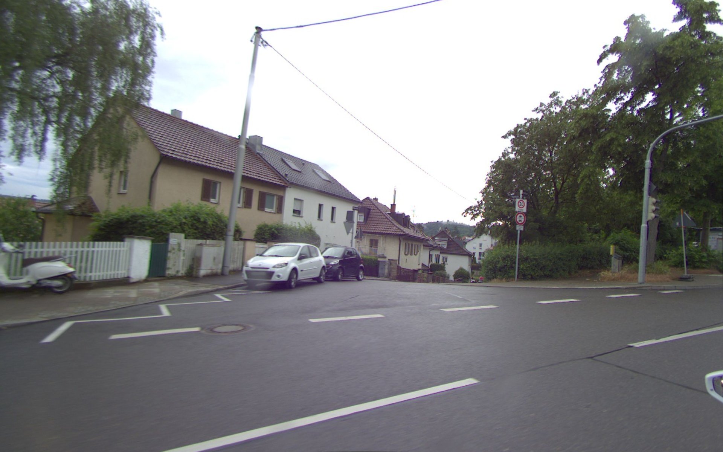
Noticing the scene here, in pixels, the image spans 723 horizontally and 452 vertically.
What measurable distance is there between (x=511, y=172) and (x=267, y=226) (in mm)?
14009

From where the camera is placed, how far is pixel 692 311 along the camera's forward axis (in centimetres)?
780

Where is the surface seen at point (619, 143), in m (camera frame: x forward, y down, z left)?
(17.22, -3.80, -11.85)

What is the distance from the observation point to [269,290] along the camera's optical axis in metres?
11.4

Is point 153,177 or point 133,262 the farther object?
point 153,177

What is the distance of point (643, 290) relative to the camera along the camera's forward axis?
11499 millimetres

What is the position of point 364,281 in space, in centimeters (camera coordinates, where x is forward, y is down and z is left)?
(1484, 202, -2)

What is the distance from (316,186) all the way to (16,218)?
17659 mm

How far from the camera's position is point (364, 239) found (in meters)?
36.7

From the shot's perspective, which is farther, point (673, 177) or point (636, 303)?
point (673, 177)

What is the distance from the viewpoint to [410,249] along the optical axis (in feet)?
132

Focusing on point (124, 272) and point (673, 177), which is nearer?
point (124, 272)

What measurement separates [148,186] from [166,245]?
610cm

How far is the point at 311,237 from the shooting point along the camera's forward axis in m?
20.7

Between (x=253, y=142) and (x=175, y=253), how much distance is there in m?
14.0

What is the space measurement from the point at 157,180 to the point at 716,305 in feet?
63.6

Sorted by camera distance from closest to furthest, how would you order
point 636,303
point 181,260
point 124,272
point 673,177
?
point 636,303 → point 124,272 → point 181,260 → point 673,177

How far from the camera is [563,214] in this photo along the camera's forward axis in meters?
22.1

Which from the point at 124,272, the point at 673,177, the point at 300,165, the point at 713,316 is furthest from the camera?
the point at 300,165

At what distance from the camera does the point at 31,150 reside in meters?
11.6

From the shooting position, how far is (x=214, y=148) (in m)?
20.6

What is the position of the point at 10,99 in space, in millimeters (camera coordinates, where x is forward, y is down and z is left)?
(8020, -2680, 7648)

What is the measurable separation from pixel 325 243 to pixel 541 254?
14.2 meters
